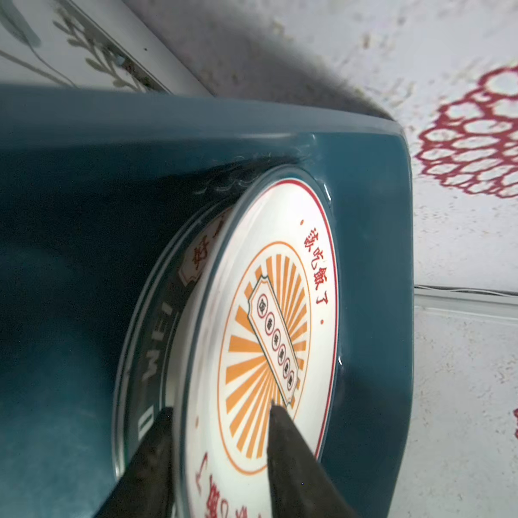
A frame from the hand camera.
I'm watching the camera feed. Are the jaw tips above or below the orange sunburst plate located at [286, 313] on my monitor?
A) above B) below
B
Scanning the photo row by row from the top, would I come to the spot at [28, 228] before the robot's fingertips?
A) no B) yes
B
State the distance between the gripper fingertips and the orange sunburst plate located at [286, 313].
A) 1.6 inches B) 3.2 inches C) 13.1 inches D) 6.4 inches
B
